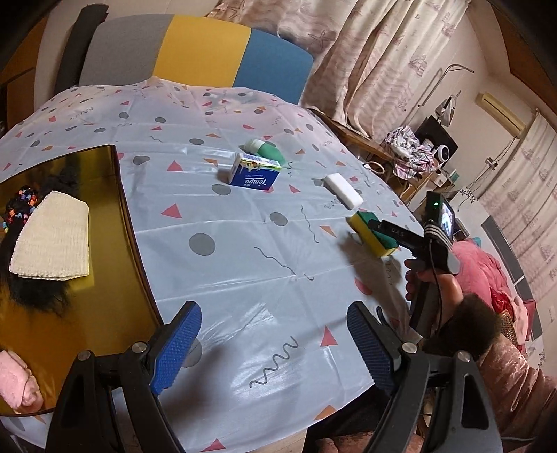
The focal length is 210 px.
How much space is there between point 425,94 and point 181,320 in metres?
2.474

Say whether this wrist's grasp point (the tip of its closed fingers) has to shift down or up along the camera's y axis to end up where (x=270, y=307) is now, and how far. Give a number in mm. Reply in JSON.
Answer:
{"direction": "down", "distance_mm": 32}

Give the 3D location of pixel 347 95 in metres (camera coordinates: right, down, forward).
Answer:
(0.448, -0.893, 1.016)

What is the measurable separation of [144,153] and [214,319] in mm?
288

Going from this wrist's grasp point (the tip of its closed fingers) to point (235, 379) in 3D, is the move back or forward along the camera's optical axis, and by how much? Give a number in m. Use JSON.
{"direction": "forward", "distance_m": 0.026}

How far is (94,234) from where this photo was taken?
0.175 metres

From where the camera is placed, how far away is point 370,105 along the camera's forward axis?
3.661 feet

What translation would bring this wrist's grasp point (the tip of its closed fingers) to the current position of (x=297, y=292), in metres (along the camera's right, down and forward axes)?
(0.029, 0.023, 0.116)

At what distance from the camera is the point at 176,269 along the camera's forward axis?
0.198 meters

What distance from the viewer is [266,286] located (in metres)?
0.232

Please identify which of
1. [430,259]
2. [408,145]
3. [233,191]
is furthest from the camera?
[408,145]

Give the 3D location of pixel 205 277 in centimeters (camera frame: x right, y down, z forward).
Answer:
(-6.9, 3.5, 20.7)

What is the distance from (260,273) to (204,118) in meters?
0.547

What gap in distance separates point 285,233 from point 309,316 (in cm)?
12.7

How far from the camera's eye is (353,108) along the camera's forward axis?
3.568 feet

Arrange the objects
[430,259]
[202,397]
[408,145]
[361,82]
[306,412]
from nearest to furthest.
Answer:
[202,397]
[306,412]
[430,259]
[361,82]
[408,145]

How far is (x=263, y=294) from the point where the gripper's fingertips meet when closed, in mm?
96

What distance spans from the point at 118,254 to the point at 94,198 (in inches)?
3.96

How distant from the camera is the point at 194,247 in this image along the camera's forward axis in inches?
8.81

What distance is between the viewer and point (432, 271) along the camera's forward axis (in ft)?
0.780

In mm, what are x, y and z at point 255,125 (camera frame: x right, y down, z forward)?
(-54, -351, 572)

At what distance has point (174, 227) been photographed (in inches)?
9.01

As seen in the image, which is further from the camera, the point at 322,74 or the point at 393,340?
the point at 322,74

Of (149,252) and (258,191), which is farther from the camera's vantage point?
(258,191)

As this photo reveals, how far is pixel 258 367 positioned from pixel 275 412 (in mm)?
48

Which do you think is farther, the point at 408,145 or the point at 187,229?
the point at 408,145

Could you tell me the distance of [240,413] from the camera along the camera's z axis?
13.8 centimetres
